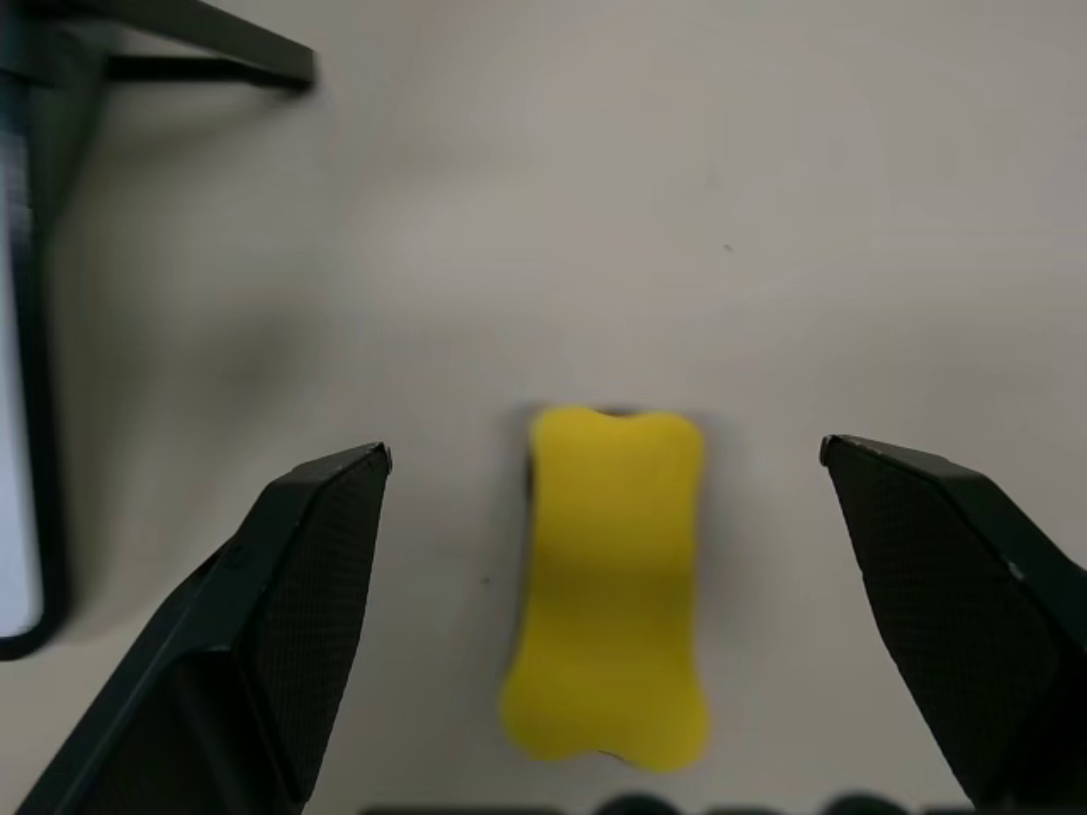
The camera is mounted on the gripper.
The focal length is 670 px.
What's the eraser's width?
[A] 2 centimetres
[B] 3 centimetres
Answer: B
